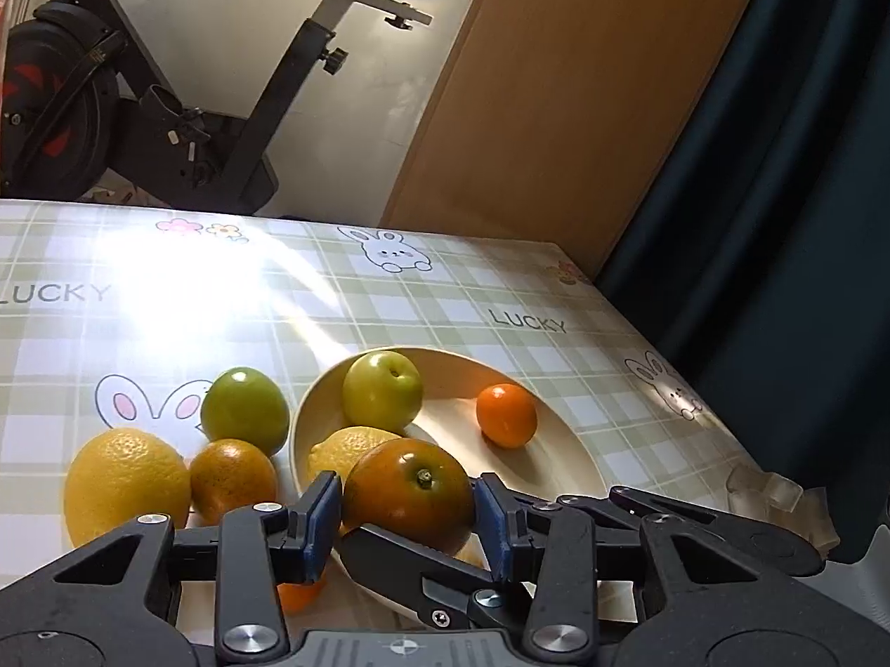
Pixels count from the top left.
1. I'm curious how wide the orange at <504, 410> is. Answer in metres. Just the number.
0.038
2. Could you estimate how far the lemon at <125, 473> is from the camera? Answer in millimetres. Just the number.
174
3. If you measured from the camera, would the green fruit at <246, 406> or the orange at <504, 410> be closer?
green fruit
